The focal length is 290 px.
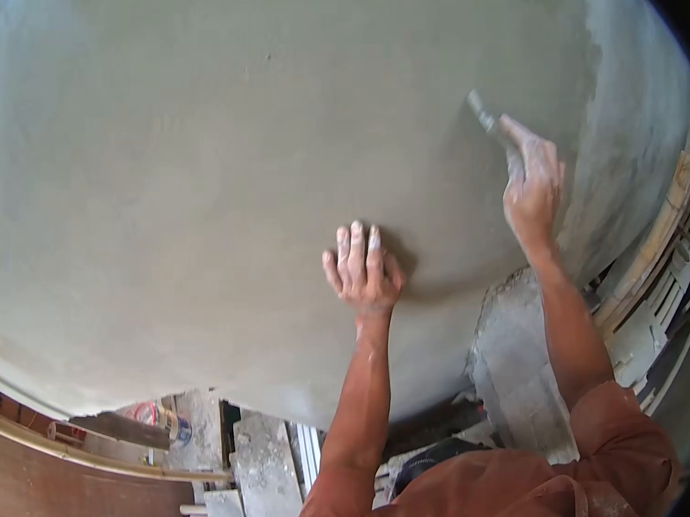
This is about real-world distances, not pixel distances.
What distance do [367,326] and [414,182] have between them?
0.22 metres

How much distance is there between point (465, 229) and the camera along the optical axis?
0.45m

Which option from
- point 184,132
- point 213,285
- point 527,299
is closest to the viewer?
point 184,132

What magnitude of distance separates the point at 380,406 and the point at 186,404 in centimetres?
190.9

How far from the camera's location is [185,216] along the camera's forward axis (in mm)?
277

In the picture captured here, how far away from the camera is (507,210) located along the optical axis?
0.30 m

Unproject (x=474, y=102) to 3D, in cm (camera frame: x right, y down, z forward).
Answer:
(15.3, -17.5, 26.4)

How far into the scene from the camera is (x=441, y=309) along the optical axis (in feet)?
2.08

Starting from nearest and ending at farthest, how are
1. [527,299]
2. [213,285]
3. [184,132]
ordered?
[184,132], [213,285], [527,299]

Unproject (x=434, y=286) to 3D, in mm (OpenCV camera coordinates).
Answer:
(178, 53, 542)

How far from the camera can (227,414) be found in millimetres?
1526

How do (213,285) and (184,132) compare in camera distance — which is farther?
(213,285)

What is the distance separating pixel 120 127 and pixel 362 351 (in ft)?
1.41

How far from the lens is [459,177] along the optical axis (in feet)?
1.21

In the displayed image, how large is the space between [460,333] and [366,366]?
1.677 ft

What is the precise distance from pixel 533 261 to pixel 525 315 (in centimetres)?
37.8

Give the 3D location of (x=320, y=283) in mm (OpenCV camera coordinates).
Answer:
(-35, 36, 410)

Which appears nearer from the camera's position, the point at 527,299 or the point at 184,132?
the point at 184,132

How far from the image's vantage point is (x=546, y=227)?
0.908 ft

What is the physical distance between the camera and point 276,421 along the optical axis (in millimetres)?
1449

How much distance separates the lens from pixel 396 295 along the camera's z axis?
0.42m

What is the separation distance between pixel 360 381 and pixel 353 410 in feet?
0.16
